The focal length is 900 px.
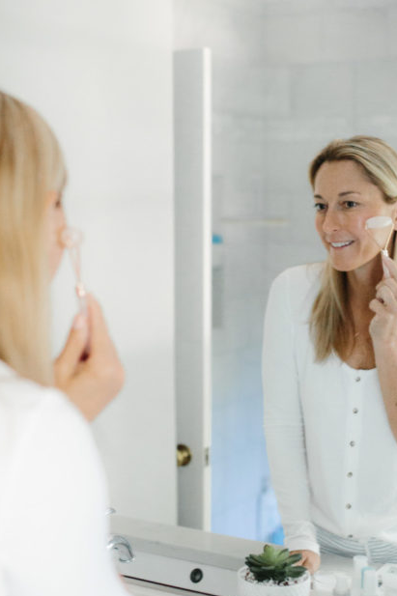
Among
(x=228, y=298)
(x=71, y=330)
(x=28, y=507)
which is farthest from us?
(x=228, y=298)

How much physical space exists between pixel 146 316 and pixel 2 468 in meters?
0.77

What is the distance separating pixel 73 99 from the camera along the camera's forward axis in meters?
1.50

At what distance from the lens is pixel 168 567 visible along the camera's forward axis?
147cm

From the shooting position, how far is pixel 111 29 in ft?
4.85

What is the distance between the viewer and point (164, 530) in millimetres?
1494

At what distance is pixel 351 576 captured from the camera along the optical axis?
1.29 meters

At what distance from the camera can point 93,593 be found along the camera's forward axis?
79cm

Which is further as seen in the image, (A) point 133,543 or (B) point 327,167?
(A) point 133,543

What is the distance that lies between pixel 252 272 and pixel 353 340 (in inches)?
7.2

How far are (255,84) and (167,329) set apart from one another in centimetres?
42

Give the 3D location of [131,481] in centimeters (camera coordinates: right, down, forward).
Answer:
(-11, 31, 152)

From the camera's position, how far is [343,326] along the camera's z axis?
1.29 metres

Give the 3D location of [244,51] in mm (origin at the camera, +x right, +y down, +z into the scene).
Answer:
(68, -363, 1326)

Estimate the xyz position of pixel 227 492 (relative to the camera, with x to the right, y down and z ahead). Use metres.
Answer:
(0.05, 0.30, 1.41)

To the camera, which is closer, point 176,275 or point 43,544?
point 43,544

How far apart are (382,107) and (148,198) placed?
43 centimetres

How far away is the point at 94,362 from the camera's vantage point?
114 cm

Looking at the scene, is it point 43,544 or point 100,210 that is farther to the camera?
point 100,210

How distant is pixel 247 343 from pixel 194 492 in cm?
27

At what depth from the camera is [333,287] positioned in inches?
50.4

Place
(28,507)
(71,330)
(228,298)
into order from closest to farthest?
1. (28,507)
2. (71,330)
3. (228,298)

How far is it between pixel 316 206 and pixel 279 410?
0.31m
